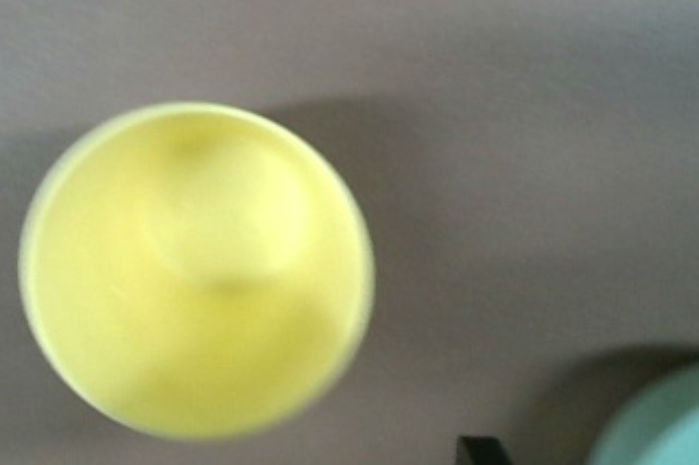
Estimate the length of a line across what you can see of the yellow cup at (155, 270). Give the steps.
Real size ~ 7.9 cm
Edges: (20, 270), (372, 270)
Size in the image = 372 - 20 = 352 px
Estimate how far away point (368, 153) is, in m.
0.263
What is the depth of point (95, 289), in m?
0.222
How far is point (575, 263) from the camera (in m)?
0.264
